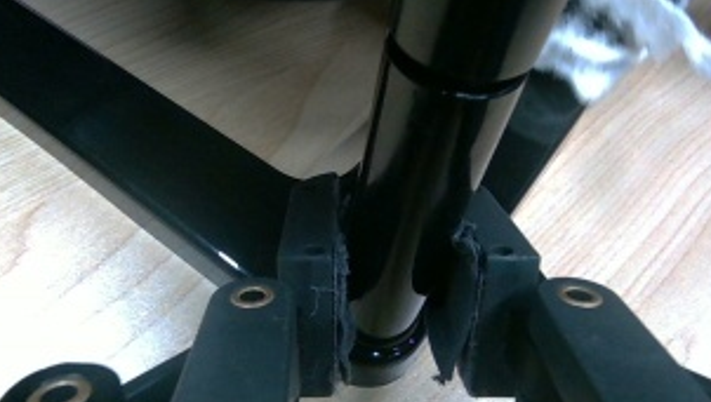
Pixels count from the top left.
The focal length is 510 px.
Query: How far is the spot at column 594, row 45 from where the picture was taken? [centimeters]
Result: 16.2 cm.
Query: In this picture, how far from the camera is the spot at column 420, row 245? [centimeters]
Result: 8.2 cm.
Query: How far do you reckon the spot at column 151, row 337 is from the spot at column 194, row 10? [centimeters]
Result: 12.2 cm.
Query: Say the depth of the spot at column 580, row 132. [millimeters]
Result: 165 mm.
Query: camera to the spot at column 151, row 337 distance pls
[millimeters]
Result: 111 mm.
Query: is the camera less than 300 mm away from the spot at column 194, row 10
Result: Yes.
